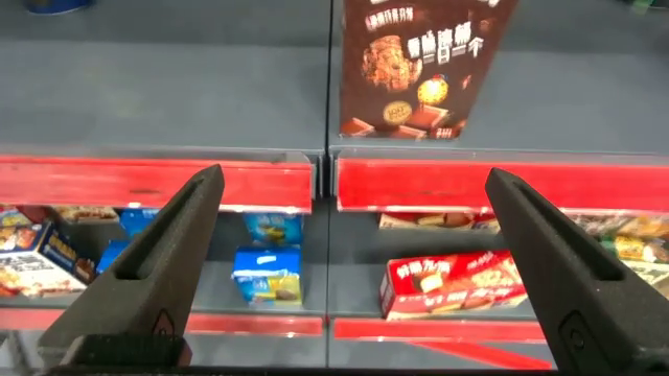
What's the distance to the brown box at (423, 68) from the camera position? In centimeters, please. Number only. 20.9
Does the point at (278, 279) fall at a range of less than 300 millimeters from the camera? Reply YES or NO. NO
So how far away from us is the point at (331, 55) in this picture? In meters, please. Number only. 0.328
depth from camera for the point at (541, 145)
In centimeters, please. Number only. 25.4
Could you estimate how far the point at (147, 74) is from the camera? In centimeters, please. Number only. 30.5
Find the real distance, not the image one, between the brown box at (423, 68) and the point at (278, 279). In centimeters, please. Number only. 37.3
